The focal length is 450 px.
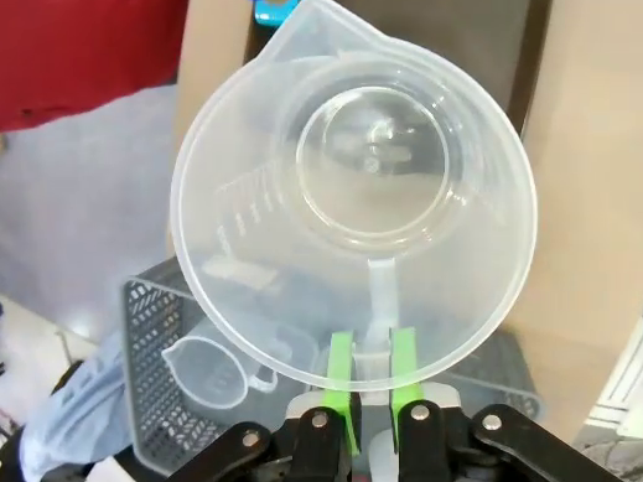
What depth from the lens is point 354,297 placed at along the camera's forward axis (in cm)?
16.3

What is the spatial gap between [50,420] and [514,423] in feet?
5.047

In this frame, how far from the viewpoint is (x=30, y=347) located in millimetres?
2236

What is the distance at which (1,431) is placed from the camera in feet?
9.007

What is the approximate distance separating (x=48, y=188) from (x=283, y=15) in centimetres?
183.6

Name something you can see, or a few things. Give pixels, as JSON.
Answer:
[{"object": "beaker", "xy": [357, 195]}]

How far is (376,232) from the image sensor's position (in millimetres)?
203

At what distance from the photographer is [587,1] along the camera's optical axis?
0.350m

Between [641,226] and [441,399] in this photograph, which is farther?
[641,226]

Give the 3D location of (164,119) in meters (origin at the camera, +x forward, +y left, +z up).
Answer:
(1.522, 0.570, 0.437)

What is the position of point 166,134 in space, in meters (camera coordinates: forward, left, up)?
(1.538, 0.563, 0.384)

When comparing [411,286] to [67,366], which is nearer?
[411,286]

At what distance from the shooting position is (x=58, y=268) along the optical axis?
1918 mm

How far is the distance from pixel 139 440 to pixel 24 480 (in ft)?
4.829

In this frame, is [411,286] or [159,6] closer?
[411,286]

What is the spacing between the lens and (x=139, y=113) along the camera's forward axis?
1542mm

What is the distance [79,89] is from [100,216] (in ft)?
4.487

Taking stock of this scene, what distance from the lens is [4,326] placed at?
2260mm
